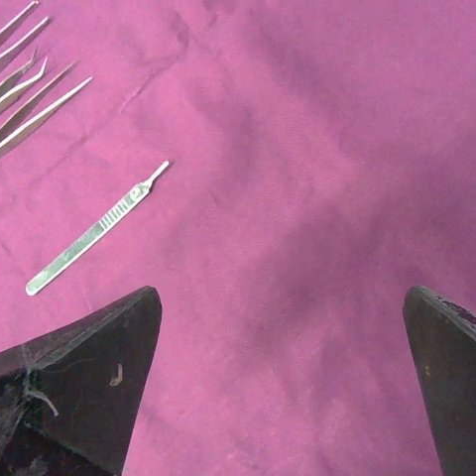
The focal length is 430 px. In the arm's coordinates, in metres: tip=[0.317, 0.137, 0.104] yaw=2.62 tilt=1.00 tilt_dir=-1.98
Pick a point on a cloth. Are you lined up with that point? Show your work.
Cloth: pixel (444, 146)
Where the gripper would land if lowered vertically: (312, 293)
Error right in the picture: about 0.075 m
Error up in the picture: about 0.081 m
Picture right, in the arm's axes = (cos(yaw), sin(yaw)) = (cos(2.62), sin(2.62)) = (-0.867, 0.498)
Picture up, in the arm's axes = (-sin(yaw), cos(yaw)) = (-0.498, -0.867)
Move = error right * picture right + error up * picture up = 0.075 * (-0.867, 0.498) + 0.081 * (-0.498, -0.867) = (-0.105, -0.033) m
Target = tip + move = (0.317, 0.137) + (-0.105, -0.033) = (0.212, 0.104) m
Distance to move = sqrt((-0.105)^2 + (-0.033)^2) = 0.110 m
Lined up (within 0.02 m)? 0.110 >= 0.02, so no
